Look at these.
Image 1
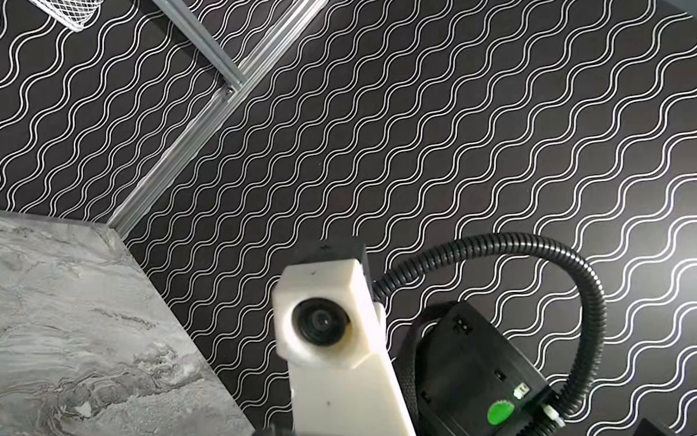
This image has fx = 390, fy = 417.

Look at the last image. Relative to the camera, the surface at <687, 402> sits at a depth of six hundred forty millimetres.
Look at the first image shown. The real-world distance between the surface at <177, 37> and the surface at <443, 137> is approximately four hundred seventy-one millimetres.
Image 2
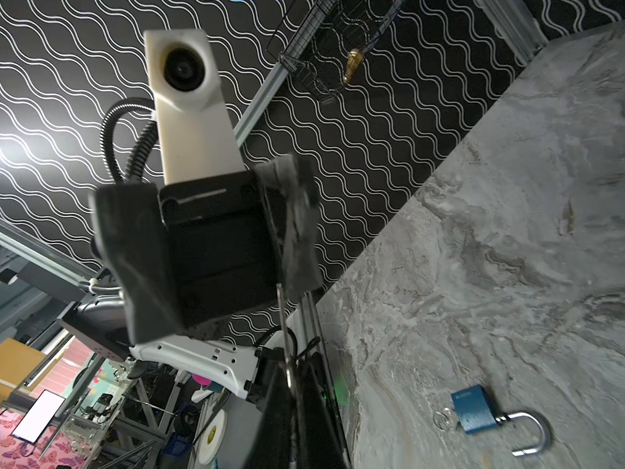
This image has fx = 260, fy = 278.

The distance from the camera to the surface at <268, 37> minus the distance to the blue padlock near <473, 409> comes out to two hundred sixteen millimetres.
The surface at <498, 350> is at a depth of three hundred twenty-three millimetres.
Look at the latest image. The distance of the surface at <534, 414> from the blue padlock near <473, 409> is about fifty millimetres.
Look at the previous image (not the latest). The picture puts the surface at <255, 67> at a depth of seven hundred seventy millimetres.
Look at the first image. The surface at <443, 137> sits seven hundred eight millimetres from the camera.
